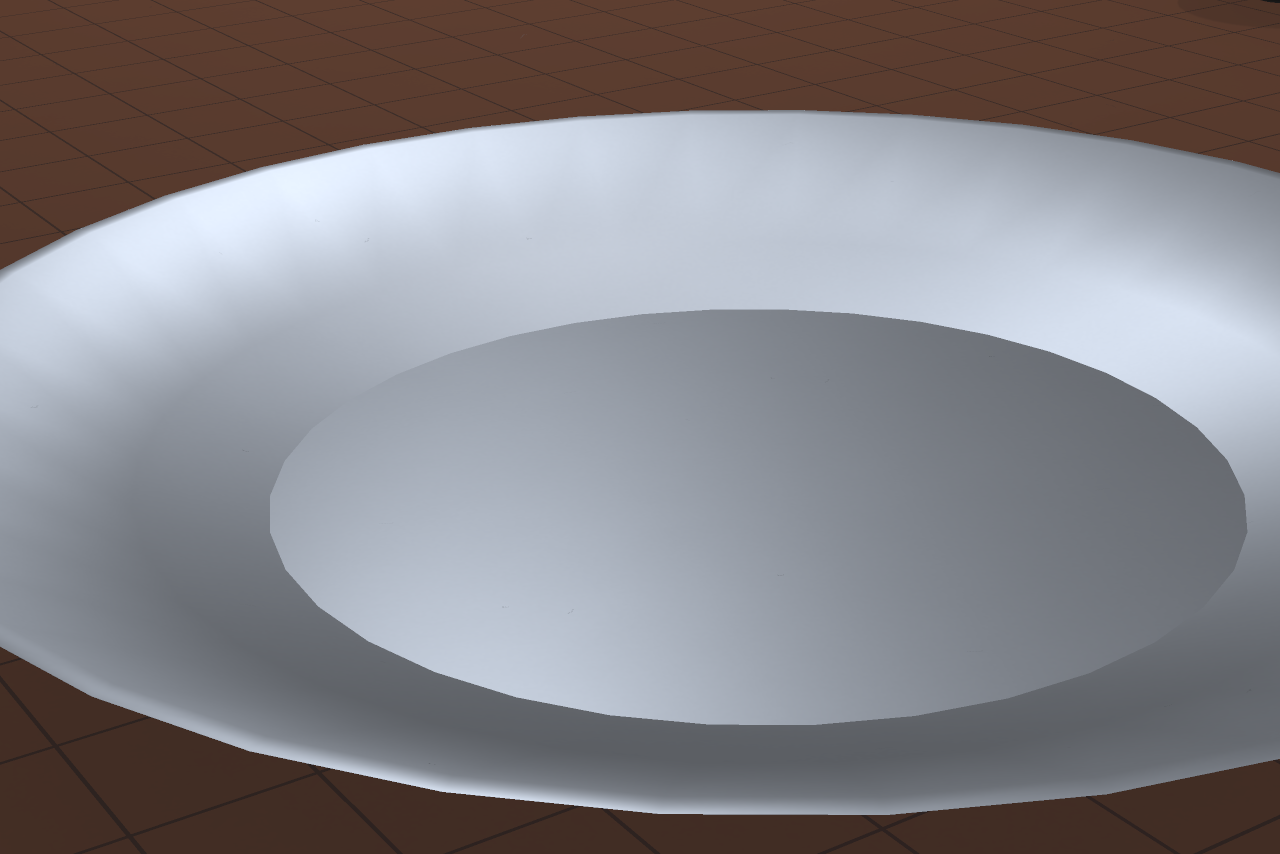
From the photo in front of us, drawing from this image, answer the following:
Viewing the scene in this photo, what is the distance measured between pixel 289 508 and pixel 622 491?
46 mm

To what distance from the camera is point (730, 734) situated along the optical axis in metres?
0.258

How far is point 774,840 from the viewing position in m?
0.249

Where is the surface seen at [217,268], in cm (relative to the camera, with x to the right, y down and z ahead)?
(-6.8, -2.6, 37.0)

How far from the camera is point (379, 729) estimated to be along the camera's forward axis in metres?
0.241

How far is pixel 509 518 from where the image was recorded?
314 millimetres

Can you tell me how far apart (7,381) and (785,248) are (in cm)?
14.0

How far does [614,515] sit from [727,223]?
103 millimetres

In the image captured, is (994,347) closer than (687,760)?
No

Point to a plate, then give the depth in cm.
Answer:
[669,462], 33.0 cm

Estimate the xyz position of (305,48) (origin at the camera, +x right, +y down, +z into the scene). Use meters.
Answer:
(-0.083, -0.094, 0.573)

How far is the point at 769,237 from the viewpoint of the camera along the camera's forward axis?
0.401m

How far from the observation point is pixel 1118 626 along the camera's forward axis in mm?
283

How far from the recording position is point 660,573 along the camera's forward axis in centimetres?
29.8

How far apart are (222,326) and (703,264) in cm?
8.6

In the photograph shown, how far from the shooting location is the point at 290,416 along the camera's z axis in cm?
34.4

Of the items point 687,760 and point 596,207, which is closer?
point 687,760
